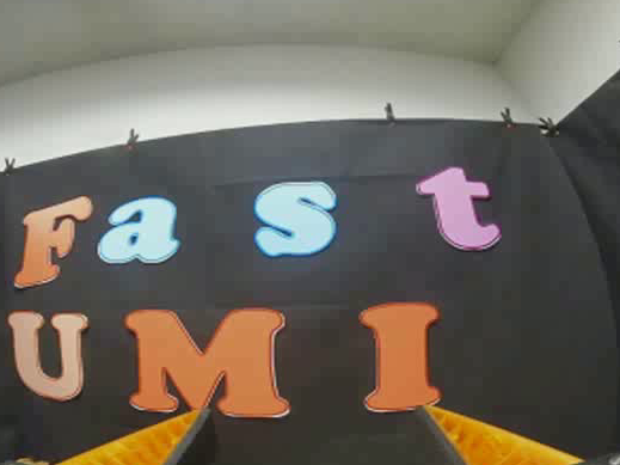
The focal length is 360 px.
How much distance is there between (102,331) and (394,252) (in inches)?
28.99

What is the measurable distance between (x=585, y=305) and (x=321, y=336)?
738mm

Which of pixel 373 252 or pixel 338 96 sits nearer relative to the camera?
pixel 373 252

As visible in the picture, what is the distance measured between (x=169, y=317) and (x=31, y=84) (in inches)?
70.72

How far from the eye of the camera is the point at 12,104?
56.49 inches

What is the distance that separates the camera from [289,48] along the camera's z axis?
1694 mm

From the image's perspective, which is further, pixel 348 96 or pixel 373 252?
pixel 348 96

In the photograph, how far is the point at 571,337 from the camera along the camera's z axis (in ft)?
2.453

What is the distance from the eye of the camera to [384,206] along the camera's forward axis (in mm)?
874

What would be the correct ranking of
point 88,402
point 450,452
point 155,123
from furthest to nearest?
point 155,123
point 88,402
point 450,452

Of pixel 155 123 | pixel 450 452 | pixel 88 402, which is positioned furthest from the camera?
pixel 155 123

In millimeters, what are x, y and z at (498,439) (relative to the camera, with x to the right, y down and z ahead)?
(65, 66, 95)

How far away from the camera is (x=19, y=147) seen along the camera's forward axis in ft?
4.340

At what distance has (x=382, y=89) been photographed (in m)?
1.619

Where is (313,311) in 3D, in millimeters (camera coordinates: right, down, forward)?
(8, 171, 777)

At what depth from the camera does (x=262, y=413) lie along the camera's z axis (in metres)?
0.693

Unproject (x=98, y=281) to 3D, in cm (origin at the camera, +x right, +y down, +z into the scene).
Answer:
(-54.2, 10.6, 81.7)

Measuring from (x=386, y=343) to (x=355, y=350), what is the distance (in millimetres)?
71

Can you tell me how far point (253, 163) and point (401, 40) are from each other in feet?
4.514

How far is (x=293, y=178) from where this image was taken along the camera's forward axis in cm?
90.6

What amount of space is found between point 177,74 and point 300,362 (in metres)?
1.466

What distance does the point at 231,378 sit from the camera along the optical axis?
0.721 m

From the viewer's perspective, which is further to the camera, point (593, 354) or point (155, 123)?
point (155, 123)
